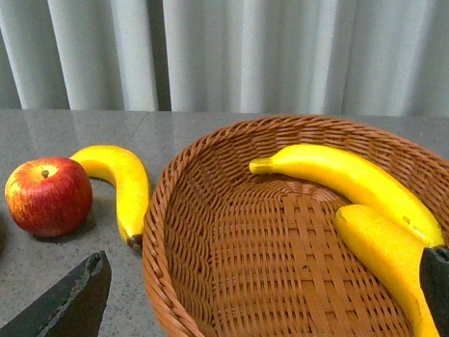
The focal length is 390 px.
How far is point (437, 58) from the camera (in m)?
0.595
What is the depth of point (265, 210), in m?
0.371
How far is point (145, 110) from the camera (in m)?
0.648
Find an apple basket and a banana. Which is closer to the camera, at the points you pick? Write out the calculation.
Apple basket: at (261, 296), depth: about 27.9 cm
Banana: at (333, 168), depth: about 37.5 cm
Depths: 27.9 < 37.5
Answer: apple basket
